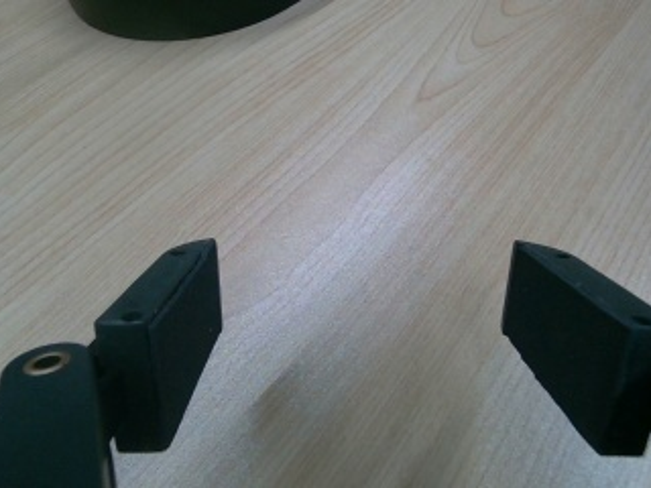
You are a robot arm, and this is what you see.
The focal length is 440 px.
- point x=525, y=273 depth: 9.1 cm.
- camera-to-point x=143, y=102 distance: 19.1 cm.
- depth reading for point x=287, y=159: 16.7 cm.
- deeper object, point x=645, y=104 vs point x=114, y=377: Point x=645, y=104.
